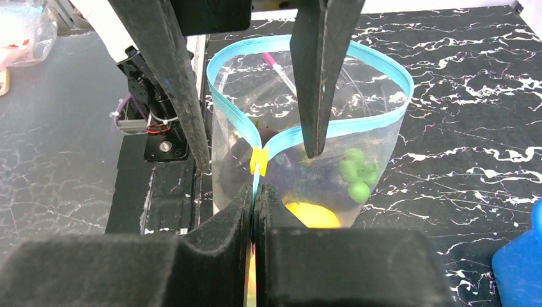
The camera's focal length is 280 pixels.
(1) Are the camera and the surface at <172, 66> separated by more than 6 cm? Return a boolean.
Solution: True
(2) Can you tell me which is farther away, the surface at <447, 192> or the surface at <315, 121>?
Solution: My answer is the surface at <447, 192>.
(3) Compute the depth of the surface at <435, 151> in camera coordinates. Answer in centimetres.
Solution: Roughly 44.5 cm from the viewpoint.
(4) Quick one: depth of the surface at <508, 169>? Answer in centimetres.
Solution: Its depth is about 42.7 cm.
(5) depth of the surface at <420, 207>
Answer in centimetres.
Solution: The surface at <420, 207> sits about 39.8 cm away.
